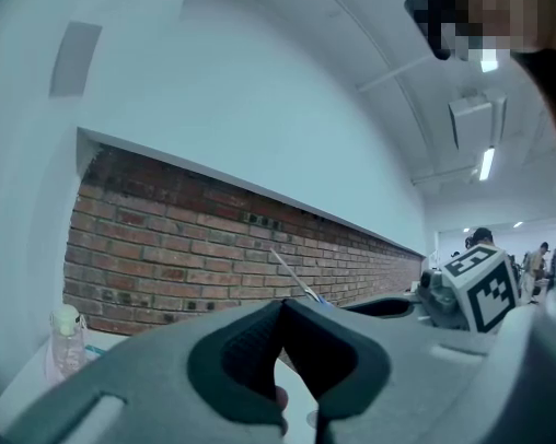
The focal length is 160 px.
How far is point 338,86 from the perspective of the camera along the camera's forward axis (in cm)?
128.4

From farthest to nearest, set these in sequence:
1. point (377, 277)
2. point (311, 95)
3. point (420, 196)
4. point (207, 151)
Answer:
point (420, 196)
point (377, 277)
point (311, 95)
point (207, 151)

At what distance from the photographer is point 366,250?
148.0cm

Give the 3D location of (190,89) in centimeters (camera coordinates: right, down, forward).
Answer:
(-34.5, -52.0, 50.3)

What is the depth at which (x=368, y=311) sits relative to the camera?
0.16 meters

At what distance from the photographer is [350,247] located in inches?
51.51

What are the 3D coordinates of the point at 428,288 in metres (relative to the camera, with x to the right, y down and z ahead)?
(0.167, 0.075, 0.137)

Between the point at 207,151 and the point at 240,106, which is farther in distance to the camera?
the point at 240,106

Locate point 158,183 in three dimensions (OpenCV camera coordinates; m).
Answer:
(-0.470, -0.152, 0.563)

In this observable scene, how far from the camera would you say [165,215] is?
57.4 cm

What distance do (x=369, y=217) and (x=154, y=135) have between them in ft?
4.80

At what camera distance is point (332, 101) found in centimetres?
114.0

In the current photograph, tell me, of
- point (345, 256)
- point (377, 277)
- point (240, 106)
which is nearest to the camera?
point (240, 106)

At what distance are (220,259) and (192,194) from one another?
303mm

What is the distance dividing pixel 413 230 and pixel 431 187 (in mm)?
2178

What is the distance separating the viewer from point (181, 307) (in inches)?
22.21

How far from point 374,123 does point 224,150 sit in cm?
214.2

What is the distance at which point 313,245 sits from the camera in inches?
40.67

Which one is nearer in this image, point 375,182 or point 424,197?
point 375,182

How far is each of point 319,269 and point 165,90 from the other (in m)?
1.21

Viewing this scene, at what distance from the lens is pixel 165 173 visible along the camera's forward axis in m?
0.58

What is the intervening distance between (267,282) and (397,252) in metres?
2.36

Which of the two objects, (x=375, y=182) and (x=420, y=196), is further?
(x=420, y=196)
